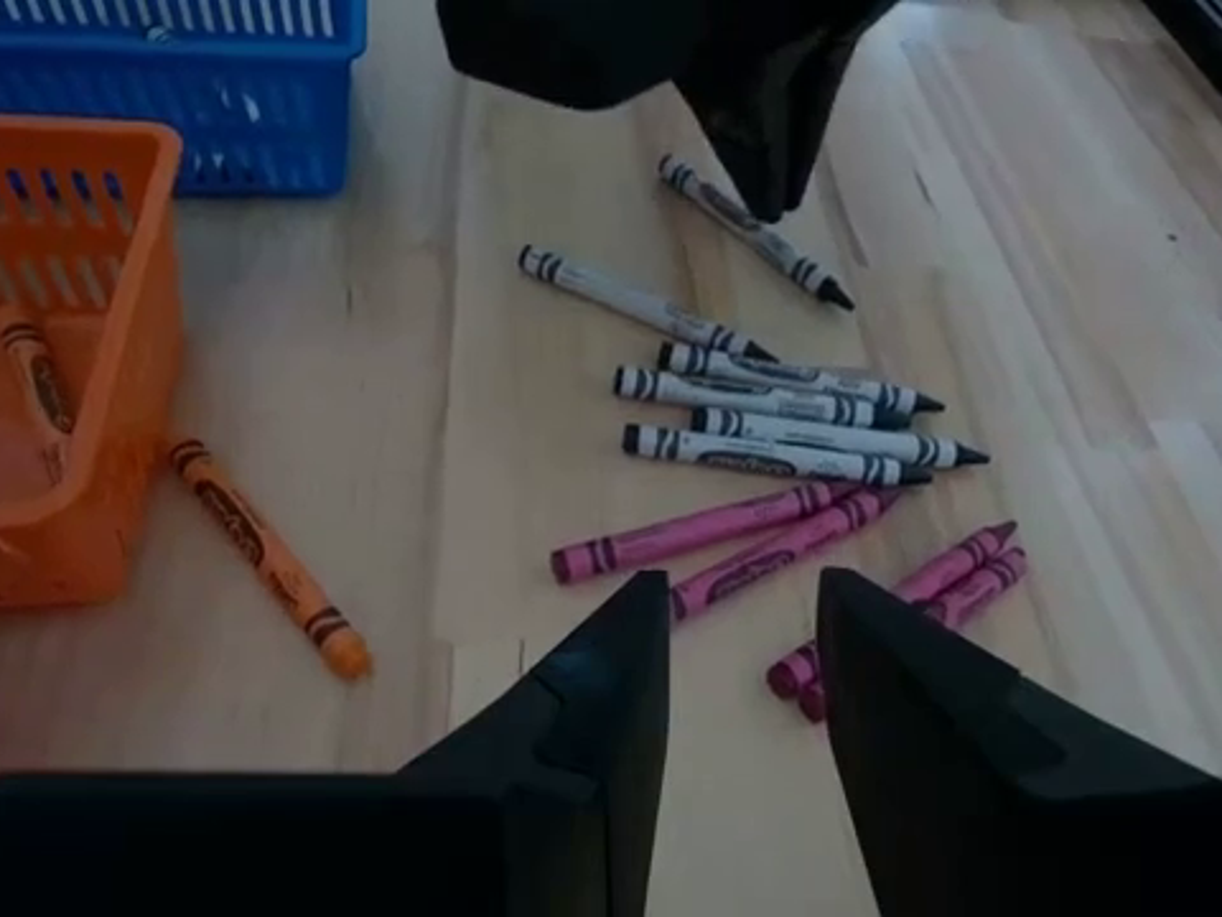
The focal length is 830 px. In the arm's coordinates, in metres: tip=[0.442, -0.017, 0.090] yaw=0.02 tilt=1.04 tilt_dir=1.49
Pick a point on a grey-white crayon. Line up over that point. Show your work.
Grey-white crayon: pixel (642, 306)
Going straight down, the gripper lands at: (634, 807)
Offset right in the image ≈ -0.002 m
Offset up in the image ≈ 0.151 m
Image right, in the arm's axes = (cos(yaw), sin(yaw)) = (cos(0.02), sin(0.02)) = (1.000, 0.020)
Image up, in the arm's axes = (-sin(yaw), cos(yaw)) = (-0.020, 1.000)
Move = offset right × image right + offset up × image up = -0.002 × (1.000, 0.020) + 0.151 × (-0.020, 1.000) = (-0.005, 0.151) m
Goal = tip + move = (0.442, -0.017) + (-0.005, 0.151) = (0.437, 0.134) m
Length of the move = √((-0.005)² + 0.151²) = 0.151 m
Lined up to begin with (within 0.02 m)? 0.151 ≥ 0.02, so no
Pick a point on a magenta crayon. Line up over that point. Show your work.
Magenta crayon: pixel (846, 518)
Going straight down, the gripper lands at: (634, 807)
Offset right in the image ≈ 0.057 m
Offset up in the image ≈ 0.078 m
Image right, in the arm's axes = (cos(yaw), sin(yaw)) = (cos(0.02), sin(0.02)) = (1.000, 0.020)
Image up, in the arm's axes = (-sin(yaw), cos(yaw)) = (-0.020, 1.000)
Move = offset right × image right + offset up × image up = 0.057 × (1.000, 0.020) + 0.078 × (-0.020, 1.000) = (0.055, 0.079) m
Goal = tip + move = (0.442, -0.017) + (0.055, 0.079) = (0.497, 0.062) m
Length of the move = √(0.055² + 0.079²) = 0.096 m
Lined up to begin with (within 0.02 m)? 0.096 ≥ 0.02, so no
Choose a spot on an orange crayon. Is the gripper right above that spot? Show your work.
Orange crayon: pixel (21, 334)
Going straight down, the gripper lands at: (634, 807)
Offset right in the image ≈ -0.167 m
Offset up in the image ≈ 0.105 m
Image right, in the arm's axes = (cos(yaw), sin(yaw)) = (cos(0.02), sin(0.02)) = (1.000, 0.020)
Image up, in the arm's axes = (-sin(yaw), cos(yaw)) = (-0.020, 1.000)
Move = offset right × image right + offset up × image up = -0.167 × (1.000, 0.020) + 0.105 × (-0.020, 1.000) = (-0.169, 0.102) m
Goal = tip + move = (0.442, -0.017) + (-0.169, 0.102) = (0.273, 0.085) m
Length of the move = √((-0.169)² + 0.102²) = 0.197 m
Lined up (within 0.02 m)? 0.197 ≥ 0.02, so no
